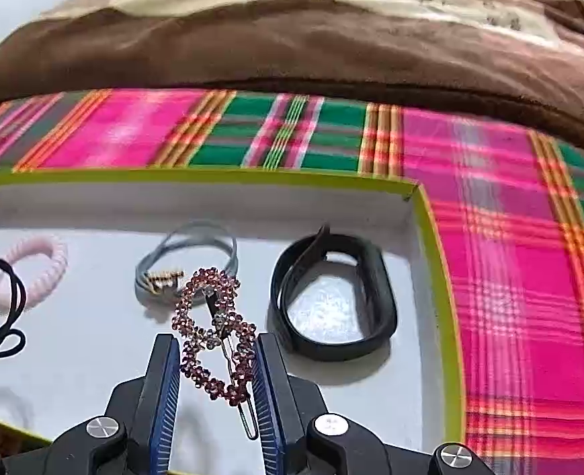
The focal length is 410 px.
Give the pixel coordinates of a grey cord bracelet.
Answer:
[188,256]

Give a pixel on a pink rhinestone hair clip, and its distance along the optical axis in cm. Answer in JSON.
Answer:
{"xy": [215, 330], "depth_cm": 13.2}

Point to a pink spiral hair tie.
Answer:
(40, 263)

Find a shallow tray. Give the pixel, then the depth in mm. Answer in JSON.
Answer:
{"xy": [437, 263], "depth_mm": 176}

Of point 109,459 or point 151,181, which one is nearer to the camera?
point 109,459

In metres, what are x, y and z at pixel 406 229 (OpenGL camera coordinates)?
(0.062, 0.004, -0.215)

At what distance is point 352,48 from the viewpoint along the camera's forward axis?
1.986 feet

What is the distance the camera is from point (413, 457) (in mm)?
74

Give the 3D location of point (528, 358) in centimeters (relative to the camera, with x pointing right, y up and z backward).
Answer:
(11.8, -5.6, -17.2)

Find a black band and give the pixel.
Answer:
(336, 297)

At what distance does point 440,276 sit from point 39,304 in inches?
7.81

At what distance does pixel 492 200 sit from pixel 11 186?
1.047 ft

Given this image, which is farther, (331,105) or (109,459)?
(331,105)

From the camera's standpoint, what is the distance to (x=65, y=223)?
0.758ft

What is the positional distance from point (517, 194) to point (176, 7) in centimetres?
74.1

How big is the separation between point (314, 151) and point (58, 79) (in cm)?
59.4

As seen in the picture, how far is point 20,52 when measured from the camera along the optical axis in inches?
24.91

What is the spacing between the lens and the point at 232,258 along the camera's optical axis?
20.7cm

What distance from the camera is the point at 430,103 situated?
1.877 feet

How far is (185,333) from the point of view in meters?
0.132

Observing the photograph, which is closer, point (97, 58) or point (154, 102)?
point (154, 102)

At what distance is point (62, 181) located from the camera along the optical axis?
225 millimetres
